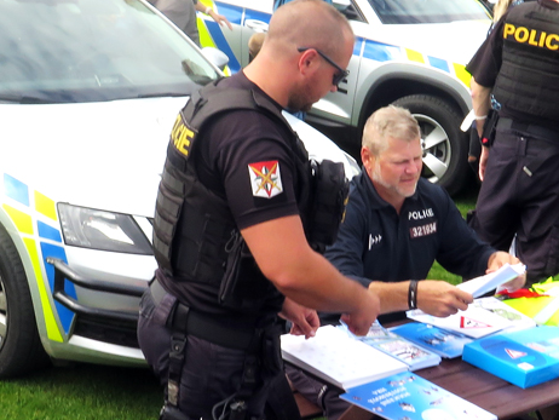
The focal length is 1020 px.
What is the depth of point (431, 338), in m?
3.56
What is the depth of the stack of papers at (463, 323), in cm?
368.8
